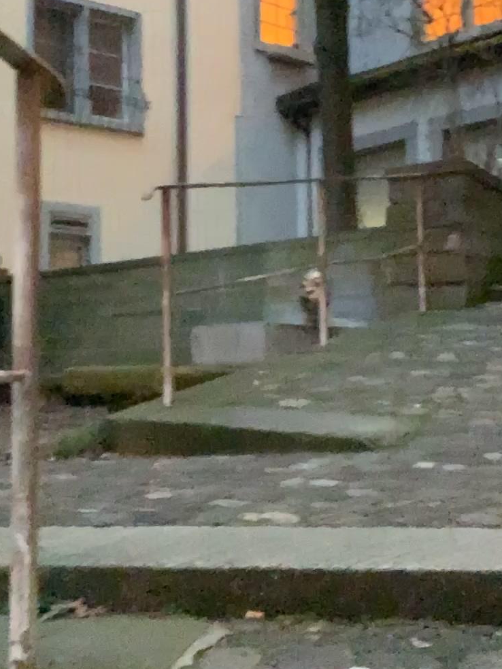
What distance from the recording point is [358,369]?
4311 millimetres

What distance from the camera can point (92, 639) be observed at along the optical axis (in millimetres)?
1753

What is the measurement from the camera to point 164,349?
3851mm

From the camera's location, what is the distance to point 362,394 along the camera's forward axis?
3.82m

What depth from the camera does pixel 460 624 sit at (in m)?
1.87

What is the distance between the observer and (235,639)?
178 cm

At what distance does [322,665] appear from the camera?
5.39 feet

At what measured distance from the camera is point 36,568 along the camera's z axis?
202 centimetres

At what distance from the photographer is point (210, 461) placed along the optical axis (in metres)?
3.07
